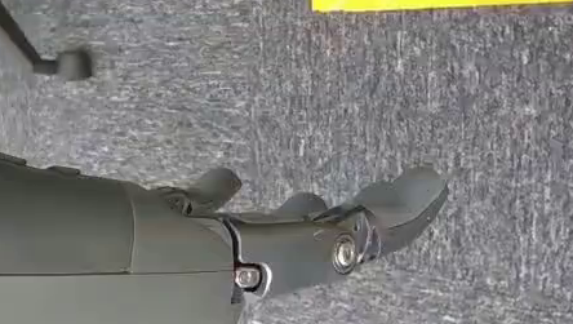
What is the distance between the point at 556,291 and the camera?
611 mm

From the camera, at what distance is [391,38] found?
26.53 inches

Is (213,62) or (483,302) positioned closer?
(483,302)

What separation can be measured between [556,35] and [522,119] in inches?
3.72

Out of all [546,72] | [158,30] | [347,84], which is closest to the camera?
[546,72]

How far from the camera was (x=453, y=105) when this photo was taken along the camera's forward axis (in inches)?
25.33

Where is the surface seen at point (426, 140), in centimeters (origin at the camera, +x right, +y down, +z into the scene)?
(16.8, -2.7, 66.8)

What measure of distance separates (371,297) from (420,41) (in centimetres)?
33.6

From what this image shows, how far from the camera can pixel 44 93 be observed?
1071 millimetres

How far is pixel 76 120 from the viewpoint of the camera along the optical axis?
40.61 inches

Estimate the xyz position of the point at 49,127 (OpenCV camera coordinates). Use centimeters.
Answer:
(-45.7, -6.8, 108.0)

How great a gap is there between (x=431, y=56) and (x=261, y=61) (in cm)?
24.7

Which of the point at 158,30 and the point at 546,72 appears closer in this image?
the point at 546,72

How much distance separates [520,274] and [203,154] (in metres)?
0.48

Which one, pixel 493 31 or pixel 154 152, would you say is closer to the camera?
pixel 493 31

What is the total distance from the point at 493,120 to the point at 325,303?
342mm

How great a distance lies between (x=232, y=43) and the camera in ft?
2.65

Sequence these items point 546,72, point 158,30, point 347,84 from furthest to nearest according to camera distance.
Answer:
point 158,30, point 347,84, point 546,72

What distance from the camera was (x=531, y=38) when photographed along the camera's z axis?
0.59 metres

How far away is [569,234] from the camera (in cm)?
59.6

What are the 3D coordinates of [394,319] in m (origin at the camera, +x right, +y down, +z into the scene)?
(0.140, 0.203, 0.727)

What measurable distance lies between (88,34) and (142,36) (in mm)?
137

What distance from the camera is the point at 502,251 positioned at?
63.7 centimetres
